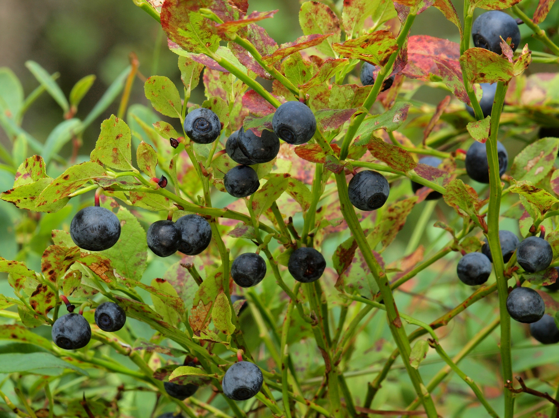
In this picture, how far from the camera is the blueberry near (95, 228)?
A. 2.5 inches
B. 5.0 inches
B

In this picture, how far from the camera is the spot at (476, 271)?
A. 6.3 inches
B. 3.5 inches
A

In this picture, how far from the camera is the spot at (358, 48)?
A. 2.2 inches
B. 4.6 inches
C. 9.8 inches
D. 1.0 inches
B

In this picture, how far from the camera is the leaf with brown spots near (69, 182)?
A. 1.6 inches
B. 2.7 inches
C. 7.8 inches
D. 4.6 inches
D

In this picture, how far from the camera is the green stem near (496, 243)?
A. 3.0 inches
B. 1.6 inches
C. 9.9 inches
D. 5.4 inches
D

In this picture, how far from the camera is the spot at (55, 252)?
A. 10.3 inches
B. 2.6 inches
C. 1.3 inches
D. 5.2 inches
D

